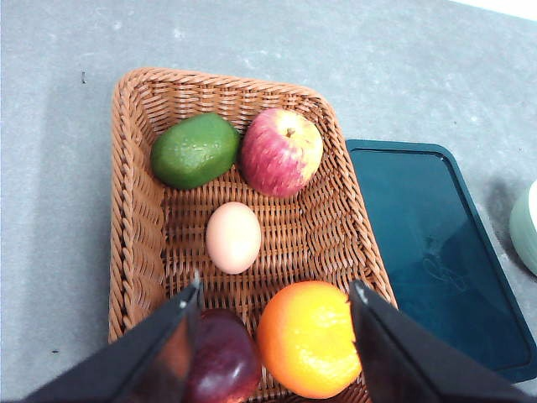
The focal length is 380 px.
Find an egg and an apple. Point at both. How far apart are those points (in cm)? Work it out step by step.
Egg: at (234, 237), depth ≈ 29.2 cm
Apple: at (282, 152), depth ≈ 31.0 cm
Difference in the image plane ≈ 7.7 cm
Depth difference = 31.0 − 29.2 = 1.8 cm
Distance = √(difference in the image plane² + depth difference²) = √(7.7² + 1.8²) = 7.9 cm
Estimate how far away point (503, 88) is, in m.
0.608
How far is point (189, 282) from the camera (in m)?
0.302
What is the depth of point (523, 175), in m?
0.521
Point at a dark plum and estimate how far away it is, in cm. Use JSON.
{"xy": [222, 358], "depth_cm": 22.7}
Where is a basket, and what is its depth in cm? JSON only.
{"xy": [138, 210], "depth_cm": 27.2}
